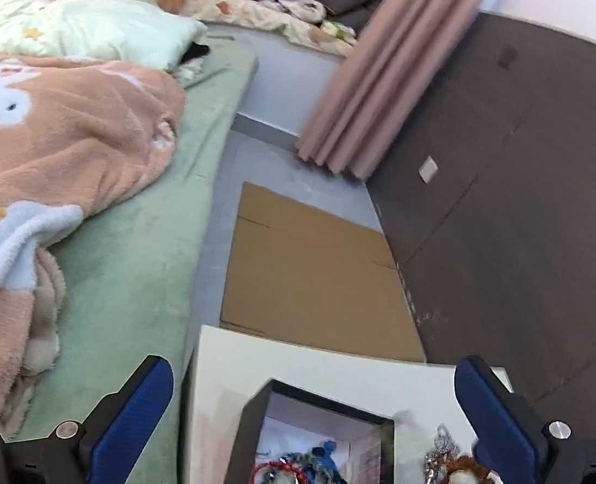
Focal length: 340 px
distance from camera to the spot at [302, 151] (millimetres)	1578
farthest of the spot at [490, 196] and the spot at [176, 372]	spot at [490, 196]
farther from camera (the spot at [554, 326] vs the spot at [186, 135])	spot at [554, 326]
